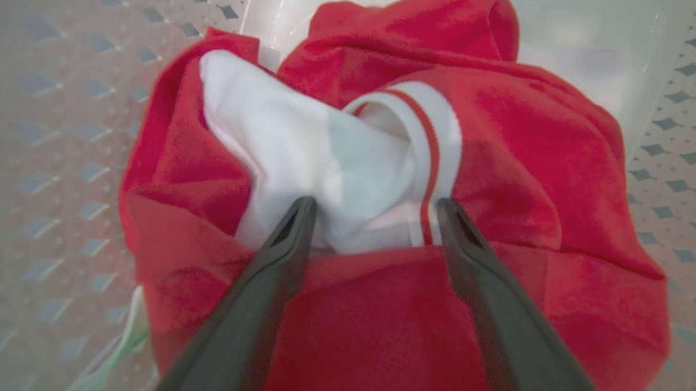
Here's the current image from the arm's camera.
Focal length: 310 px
In this picture, how far from the camera is the spot at pixel [442, 18]? A rough figure will do. Tell me briefly.

113 mm.

In this picture, how far from the camera is the spot at pixel [442, 39]? A rough figure will do. Tell me briefly.

117 mm.

In this picture, how far from the camera is the spot at pixel [646, 148]? A rough figure will do. Tell me briefly.

134 mm.

